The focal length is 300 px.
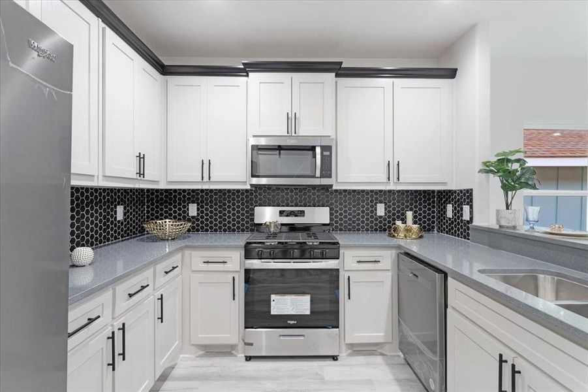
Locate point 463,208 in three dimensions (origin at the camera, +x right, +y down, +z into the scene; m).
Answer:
(1.45, 0.10, 2.57)

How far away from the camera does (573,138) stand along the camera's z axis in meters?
3.38

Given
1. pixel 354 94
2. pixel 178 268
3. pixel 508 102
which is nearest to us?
pixel 178 268

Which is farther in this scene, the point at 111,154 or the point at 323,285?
the point at 323,285

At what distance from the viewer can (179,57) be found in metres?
2.98

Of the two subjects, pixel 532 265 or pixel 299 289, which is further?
pixel 299 289

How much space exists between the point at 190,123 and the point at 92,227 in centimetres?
115

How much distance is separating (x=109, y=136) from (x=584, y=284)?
2.63 meters

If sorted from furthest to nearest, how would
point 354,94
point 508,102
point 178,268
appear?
point 508,102 > point 354,94 > point 178,268

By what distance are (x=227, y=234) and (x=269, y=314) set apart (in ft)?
2.97

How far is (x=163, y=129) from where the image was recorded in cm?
266

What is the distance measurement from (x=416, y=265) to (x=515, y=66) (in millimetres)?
2720

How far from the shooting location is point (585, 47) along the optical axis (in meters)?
2.92

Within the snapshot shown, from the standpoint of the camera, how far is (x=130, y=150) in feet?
6.85

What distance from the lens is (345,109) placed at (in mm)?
2734

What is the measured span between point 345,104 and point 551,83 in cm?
242

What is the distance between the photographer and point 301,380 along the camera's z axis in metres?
2.14

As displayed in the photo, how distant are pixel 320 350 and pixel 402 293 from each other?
0.78 meters

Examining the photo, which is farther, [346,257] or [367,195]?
[367,195]

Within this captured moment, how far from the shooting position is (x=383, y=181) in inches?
108

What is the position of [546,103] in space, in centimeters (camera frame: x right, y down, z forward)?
(275, -101, 328)

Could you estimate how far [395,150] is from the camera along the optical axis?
9.00ft

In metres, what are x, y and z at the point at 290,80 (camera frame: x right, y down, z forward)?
(-0.03, -1.01, 2.63)
